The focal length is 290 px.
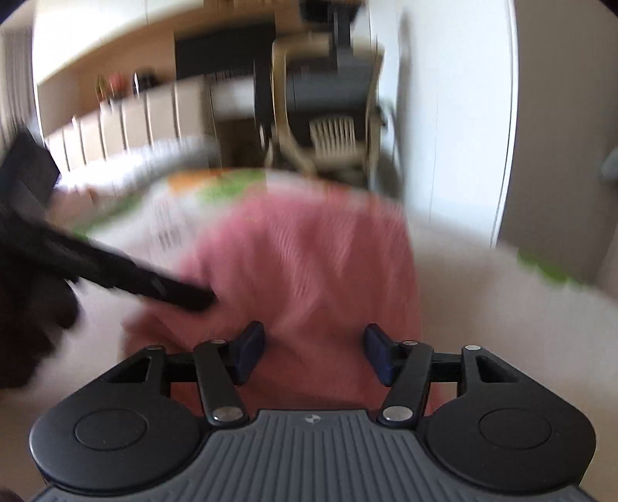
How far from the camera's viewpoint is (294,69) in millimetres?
859

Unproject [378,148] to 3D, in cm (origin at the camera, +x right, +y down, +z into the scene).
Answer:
(27.8, -47.3, 113.3)

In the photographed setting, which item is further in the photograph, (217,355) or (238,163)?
(238,163)

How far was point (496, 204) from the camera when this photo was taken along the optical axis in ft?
1.75

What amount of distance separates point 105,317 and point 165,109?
4.967 feet

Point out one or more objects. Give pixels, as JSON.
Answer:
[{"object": "garment", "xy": [309, 270]}]

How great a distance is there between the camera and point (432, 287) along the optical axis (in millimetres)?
222

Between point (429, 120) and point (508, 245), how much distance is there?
507mm

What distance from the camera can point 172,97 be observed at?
1.26 m

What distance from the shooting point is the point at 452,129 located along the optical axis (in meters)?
0.68

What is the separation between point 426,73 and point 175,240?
2.945 feet

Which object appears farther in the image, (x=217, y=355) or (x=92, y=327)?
(x=92, y=327)

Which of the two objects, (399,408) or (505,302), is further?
(505,302)

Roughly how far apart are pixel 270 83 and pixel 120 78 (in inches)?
53.33

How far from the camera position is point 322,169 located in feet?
3.59

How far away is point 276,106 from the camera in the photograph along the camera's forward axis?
36.54 inches

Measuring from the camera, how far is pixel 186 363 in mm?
82

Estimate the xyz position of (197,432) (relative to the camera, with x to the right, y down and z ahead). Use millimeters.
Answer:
(-24, 36, 49)
